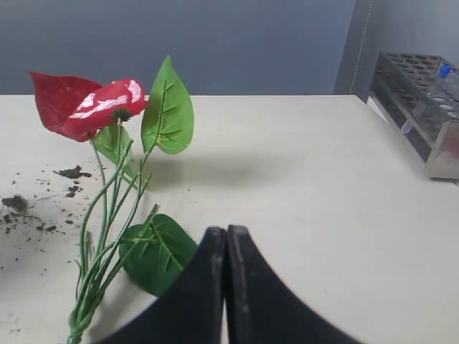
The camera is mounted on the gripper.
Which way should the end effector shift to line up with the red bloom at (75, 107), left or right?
With respect to the fingers, the red bloom at (75, 107) is located on the left.
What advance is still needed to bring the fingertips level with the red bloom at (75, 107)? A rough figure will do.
The forward distance from the fingertips along the gripper's pointing direction to the red bloom at (75, 107) is 13 inches.
